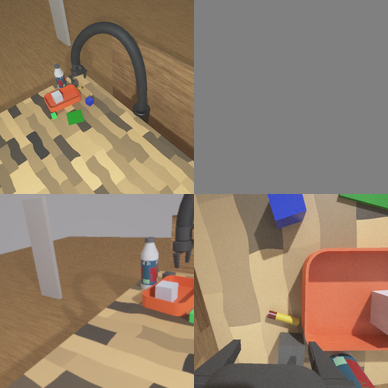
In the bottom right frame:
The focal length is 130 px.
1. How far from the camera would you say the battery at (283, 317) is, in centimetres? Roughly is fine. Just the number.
18
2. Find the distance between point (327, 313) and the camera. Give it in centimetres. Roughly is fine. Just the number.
19
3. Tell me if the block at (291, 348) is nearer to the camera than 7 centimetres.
Nope.
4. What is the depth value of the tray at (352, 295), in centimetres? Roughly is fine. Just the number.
19
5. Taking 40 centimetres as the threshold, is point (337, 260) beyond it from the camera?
Nope.
